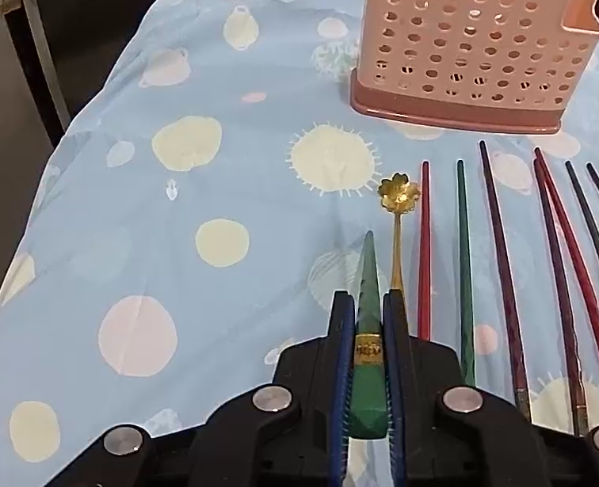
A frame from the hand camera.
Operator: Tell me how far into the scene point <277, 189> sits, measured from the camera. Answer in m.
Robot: About 0.33 meters.
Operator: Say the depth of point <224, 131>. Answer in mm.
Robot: About 352 millimeters.
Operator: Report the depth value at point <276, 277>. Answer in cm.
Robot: About 29 centimeters.
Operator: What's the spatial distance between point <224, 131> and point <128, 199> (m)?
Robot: About 0.09 meters.
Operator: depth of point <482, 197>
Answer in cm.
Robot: About 33 centimeters.
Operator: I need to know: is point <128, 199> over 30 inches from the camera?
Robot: No.
